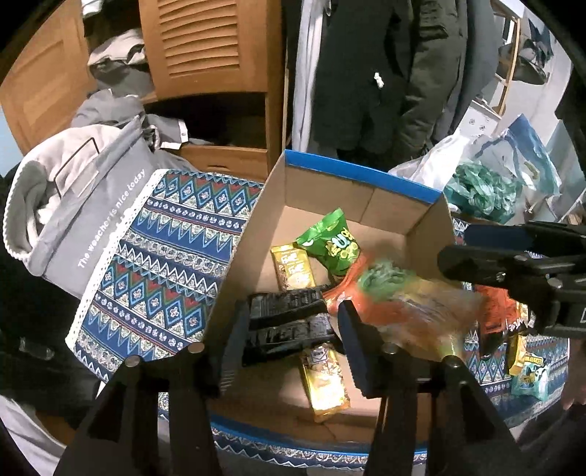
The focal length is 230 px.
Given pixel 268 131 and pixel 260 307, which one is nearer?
pixel 260 307

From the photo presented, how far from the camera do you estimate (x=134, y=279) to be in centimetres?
28.8

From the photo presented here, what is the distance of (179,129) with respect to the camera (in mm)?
668

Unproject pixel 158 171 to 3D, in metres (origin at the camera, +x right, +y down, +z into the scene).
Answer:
(-0.278, -0.156, 0.392)

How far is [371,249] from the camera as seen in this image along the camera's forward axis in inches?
12.88

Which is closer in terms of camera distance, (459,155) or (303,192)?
(303,192)

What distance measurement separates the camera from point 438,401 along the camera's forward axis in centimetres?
5.1

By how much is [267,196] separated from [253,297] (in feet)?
0.39

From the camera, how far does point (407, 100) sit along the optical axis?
38.4cm

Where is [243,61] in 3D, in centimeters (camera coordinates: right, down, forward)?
(-12.4, -47.5, 42.2)

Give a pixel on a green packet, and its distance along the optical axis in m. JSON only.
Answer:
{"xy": [330, 245], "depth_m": 0.267}

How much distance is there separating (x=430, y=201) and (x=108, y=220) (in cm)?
52.0

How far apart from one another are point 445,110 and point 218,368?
2.019 feet

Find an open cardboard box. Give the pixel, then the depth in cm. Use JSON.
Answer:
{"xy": [399, 205], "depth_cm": 28.9}

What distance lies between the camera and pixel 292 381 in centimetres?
23.0

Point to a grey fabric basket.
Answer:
(92, 205)

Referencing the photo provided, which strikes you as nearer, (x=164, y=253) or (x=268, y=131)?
(x=164, y=253)

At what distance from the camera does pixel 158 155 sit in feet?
2.11

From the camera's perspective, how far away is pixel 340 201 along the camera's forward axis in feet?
1.05

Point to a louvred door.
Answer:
(209,48)

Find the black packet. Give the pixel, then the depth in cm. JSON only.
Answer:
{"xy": [289, 319], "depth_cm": 21.4}

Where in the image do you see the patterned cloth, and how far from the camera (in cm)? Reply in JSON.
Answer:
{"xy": [161, 278], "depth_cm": 29.8}

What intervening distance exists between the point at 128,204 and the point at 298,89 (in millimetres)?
483
